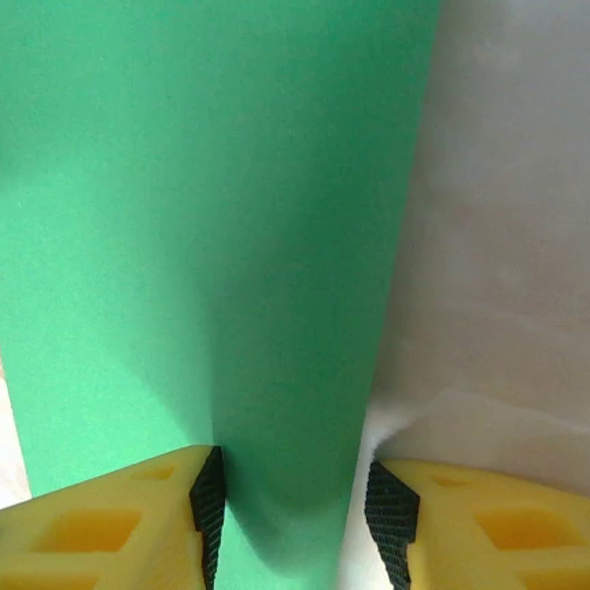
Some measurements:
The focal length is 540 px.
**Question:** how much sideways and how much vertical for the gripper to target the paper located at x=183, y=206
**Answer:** Left by 0.7 inches / up by 1.8 inches.

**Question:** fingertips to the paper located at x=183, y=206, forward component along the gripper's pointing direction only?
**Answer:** ~0.3 inches.

